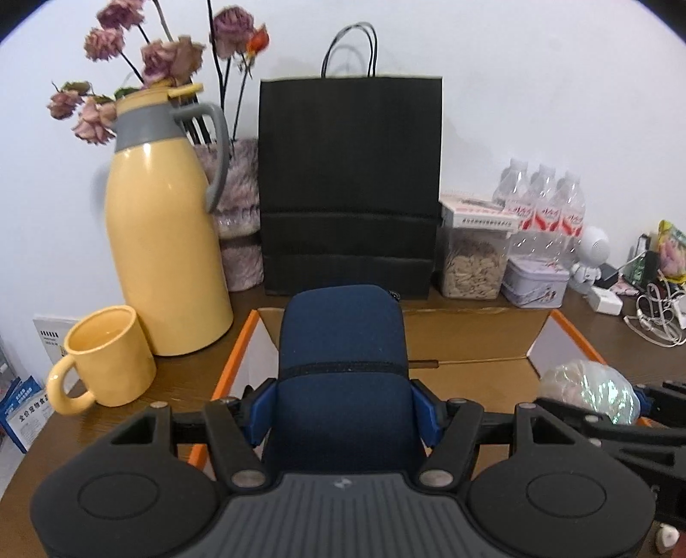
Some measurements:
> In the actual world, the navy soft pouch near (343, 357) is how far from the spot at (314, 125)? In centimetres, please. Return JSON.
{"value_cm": 36.5}
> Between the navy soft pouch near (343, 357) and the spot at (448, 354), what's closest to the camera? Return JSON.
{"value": "navy soft pouch near (343, 357)"}
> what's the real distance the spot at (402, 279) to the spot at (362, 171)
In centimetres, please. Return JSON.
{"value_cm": 16.8}
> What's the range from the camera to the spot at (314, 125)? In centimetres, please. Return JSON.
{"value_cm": 37.9}
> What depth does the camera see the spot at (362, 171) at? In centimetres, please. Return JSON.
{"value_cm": 40.3}
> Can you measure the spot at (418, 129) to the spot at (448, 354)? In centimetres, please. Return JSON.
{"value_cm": 28.8}
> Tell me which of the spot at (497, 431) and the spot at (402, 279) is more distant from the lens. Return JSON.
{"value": "spot at (402, 279)"}
